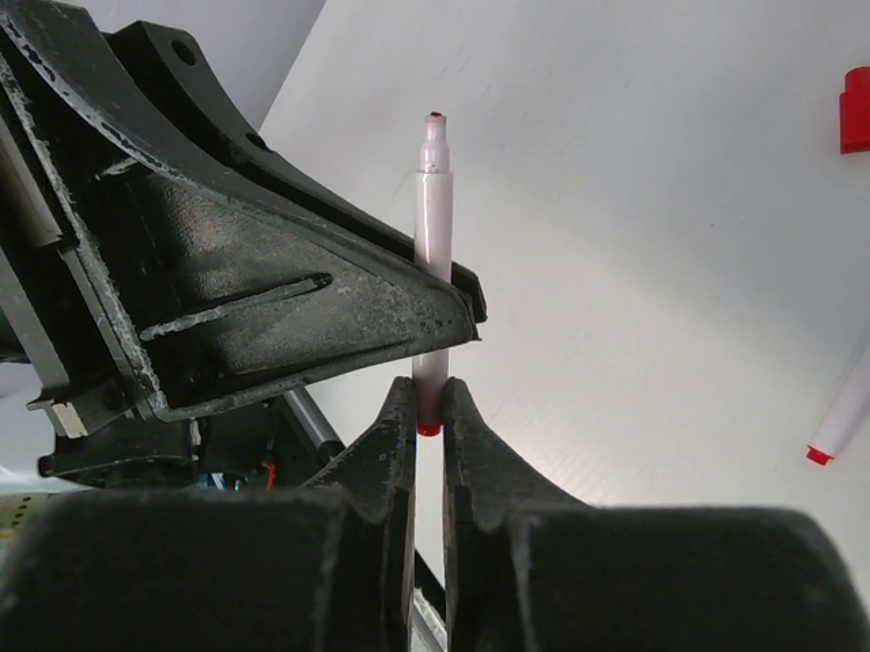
Would pushing the white pen at (x=432, y=234) away from the red cap at (x=813, y=454) send it rightward in this image? Answer: no
Making a collage where they overlap and the real depth order is kept, which of the white pen at (x=432, y=234) or the red cap at (x=813, y=454) goes behind? Answer: the red cap
Starting above the red cap at (x=813, y=454), does the gripper need to move left in the image to reach the white pen at (x=432, y=234)? Answer: yes
Would the red cap at (x=813, y=454) need a longer hook than the white pen at (x=432, y=234) to pull it in to the camera? Answer: yes
